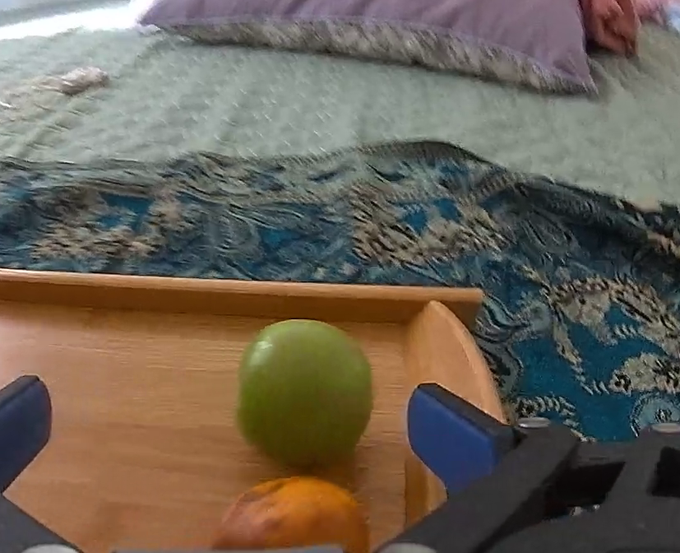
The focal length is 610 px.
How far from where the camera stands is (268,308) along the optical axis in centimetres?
31.8

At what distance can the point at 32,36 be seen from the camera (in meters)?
1.06

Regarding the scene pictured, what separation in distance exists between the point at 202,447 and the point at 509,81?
0.60 m

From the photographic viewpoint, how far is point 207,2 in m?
0.84

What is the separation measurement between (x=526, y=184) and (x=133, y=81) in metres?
0.53

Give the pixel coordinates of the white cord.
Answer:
(84,78)

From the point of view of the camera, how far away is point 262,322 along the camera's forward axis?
0.32m

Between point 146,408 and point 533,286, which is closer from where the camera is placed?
point 146,408

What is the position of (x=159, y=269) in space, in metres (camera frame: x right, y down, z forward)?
(-0.111, -0.004, 0.369)

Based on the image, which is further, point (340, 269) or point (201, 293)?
point (340, 269)

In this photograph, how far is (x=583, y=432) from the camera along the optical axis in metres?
0.26

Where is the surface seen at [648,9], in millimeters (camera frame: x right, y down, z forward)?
(640, -508, 1034)

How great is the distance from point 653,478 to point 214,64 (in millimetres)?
802

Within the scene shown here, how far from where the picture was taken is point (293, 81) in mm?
712

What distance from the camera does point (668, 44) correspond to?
91.3cm

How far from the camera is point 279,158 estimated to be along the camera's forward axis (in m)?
0.51

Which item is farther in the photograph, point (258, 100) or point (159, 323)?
point (258, 100)

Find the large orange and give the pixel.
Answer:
(294, 519)

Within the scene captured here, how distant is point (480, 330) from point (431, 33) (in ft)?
1.70
